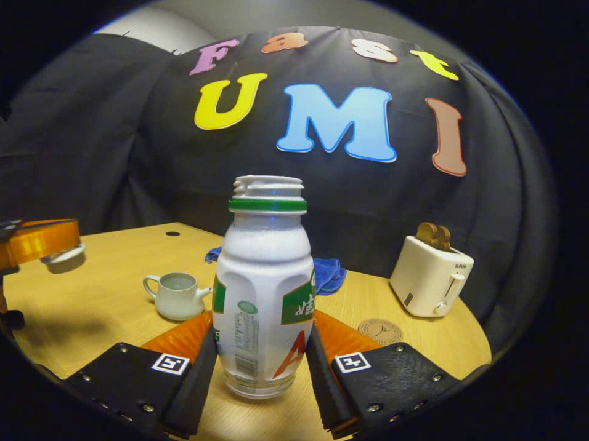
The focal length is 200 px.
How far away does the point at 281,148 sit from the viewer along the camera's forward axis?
1.854 ft

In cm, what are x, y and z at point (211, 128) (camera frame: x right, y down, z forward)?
(-29.3, -39.5, 61.8)

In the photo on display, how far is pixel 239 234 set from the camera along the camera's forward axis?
0.081m

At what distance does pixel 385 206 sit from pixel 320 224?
7.97 inches

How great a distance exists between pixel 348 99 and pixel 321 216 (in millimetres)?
438

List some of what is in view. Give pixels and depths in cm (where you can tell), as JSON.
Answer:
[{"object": "wooden table", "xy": [111, 307], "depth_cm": 18.7}, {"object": "white teapot", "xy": [176, 294], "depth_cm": 21.2}, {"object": "small round lid", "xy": [65, 258]}, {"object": "round brown coaster", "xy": [381, 331], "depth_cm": 27.8}, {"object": "cream toaster", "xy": [432, 276]}, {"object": "water bottle", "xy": [264, 288]}]

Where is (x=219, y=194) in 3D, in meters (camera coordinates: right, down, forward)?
(-0.257, -0.107, 0.646)

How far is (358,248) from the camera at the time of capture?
0.558 m

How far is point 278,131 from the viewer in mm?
563

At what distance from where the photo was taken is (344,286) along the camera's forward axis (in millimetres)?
457

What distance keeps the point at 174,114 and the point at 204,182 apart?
41.5 cm

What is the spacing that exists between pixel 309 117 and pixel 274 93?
17.3 cm

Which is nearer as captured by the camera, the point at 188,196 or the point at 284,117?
the point at 284,117

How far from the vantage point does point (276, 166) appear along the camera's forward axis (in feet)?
1.905

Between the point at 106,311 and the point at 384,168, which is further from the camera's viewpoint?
the point at 384,168

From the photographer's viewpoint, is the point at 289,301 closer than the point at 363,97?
Yes

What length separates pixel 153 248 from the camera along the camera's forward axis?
0.471 m

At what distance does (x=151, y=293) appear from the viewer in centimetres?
22.8
